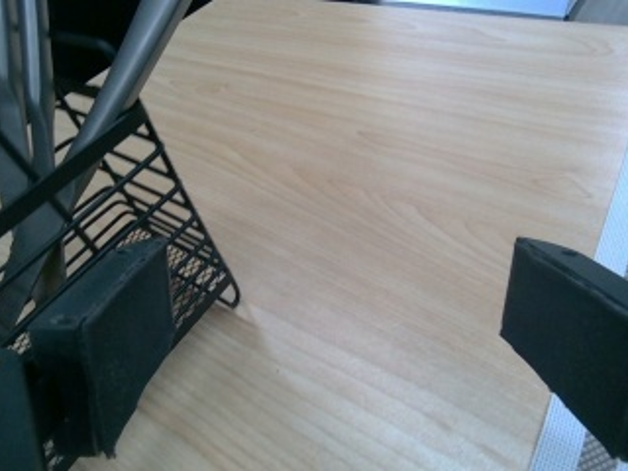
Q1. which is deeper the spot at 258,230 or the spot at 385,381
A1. The spot at 258,230 is further.

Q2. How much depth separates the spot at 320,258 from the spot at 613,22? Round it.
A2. 125cm more distance.

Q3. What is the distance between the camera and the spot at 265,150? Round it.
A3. Looks like 33cm.

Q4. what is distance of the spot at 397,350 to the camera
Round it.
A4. 21cm or so.

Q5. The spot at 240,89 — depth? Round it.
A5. It's 40cm away.

